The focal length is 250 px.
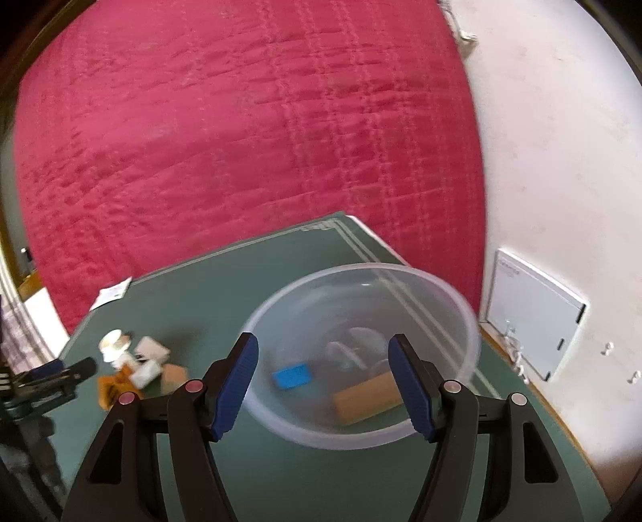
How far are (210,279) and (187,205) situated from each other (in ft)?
0.785

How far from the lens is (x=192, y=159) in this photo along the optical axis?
503mm

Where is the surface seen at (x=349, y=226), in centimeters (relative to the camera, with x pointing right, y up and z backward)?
(6.1, 10.0, -53.3)

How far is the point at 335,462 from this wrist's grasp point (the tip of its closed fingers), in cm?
10.3

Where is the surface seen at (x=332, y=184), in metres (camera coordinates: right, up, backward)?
(0.027, 0.218, -0.594)

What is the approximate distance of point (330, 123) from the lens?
1.724ft

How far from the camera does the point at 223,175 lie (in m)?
0.538

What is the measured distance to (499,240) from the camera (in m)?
0.698

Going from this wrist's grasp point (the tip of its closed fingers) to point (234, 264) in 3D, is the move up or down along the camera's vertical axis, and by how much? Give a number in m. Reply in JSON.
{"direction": "up", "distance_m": 0.054}

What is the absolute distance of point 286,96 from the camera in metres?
0.481

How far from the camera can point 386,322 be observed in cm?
25.9

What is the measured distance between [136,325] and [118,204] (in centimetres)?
38.8

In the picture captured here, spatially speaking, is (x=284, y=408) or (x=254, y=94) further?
(x=254, y=94)

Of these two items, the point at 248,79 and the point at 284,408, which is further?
the point at 248,79

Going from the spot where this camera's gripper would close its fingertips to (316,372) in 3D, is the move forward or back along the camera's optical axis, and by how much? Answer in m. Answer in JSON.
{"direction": "forward", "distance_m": 0.093}

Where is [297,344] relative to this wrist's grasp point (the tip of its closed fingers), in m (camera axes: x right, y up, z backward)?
(-0.027, -0.041, -0.130)

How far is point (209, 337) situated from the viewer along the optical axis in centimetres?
30.0

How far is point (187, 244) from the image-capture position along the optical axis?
0.588 m

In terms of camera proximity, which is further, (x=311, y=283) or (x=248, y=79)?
(x=248, y=79)

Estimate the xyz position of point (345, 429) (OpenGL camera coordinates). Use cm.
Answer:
(1.8, -12.0, -16.2)

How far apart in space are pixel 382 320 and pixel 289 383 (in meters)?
0.121

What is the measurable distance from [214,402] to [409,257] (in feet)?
2.314

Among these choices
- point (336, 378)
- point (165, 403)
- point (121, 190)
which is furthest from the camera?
point (121, 190)

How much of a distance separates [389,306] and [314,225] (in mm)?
351

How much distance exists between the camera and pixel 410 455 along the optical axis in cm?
13.3

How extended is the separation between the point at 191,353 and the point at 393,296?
26.6 centimetres

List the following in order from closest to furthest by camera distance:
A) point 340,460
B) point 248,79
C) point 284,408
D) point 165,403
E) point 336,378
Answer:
point 165,403
point 340,460
point 284,408
point 336,378
point 248,79
